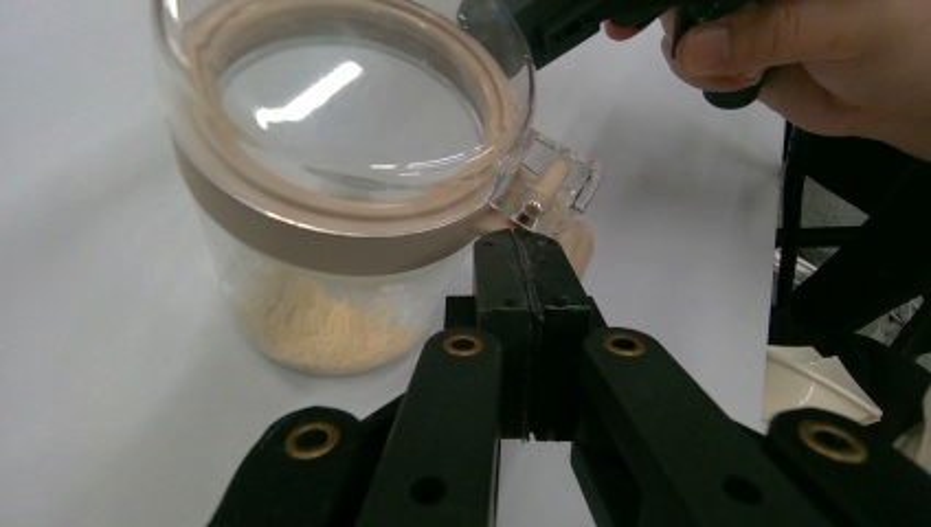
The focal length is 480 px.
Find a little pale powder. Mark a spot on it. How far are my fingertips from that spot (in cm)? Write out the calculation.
Where the fingertips would meet: pixel (508, 272), depth ~ 11.2 cm
Little pale powder: pixel (288, 332), depth ~ 14.7 cm
Ahead = object depth - fingertip depth = 14.7 - 11.2 = 3.5 cm
Right of the fingertips ~ -6.5 cm
Down from the fingertips ~ 1.9 cm
Distance = sqrt(ahead**2 + right**2 + down**2) = sqrt(3.5**2 + (-6.5)**2 + 1.9**2) = 7.6 cm
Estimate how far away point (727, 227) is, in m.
0.266
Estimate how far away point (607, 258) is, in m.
0.230
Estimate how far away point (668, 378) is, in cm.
6.6
